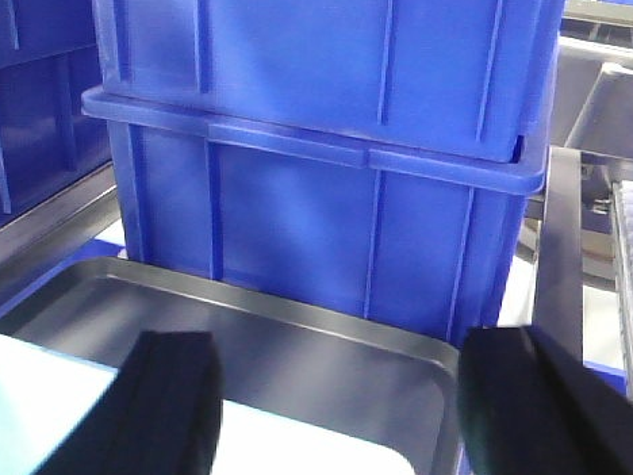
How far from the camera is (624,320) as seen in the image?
0.606m

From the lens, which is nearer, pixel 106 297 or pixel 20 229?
pixel 106 297

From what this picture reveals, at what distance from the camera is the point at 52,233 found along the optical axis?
0.615m

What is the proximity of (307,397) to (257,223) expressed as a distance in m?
0.134

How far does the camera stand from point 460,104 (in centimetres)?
41.6

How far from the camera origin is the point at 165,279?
0.557 meters

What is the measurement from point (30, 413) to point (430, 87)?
284 millimetres

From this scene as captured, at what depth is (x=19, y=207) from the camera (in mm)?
631

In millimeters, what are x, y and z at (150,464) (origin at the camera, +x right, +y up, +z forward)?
(-20, -27, 83)

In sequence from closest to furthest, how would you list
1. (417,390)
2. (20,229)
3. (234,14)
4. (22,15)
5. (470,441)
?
(470,441) → (234,14) → (417,390) → (22,15) → (20,229)

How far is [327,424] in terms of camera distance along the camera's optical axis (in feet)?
1.466

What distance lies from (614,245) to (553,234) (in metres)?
0.145

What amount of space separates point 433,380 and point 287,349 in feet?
0.357

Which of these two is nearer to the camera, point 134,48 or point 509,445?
point 509,445

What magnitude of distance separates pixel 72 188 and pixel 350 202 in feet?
1.101

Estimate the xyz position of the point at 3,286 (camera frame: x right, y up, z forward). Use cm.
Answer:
(-25.5, -3.9, 56.2)

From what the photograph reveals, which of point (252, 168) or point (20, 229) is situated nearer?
point (252, 168)

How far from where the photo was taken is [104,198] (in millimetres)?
669

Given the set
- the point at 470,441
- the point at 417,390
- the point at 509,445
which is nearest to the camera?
the point at 509,445

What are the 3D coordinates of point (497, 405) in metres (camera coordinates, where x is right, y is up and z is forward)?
(0.026, -0.024, 0.097)

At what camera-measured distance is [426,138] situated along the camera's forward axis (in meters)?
0.435

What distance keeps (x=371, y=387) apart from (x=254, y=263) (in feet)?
0.444

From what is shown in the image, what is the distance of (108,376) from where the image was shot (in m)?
0.278
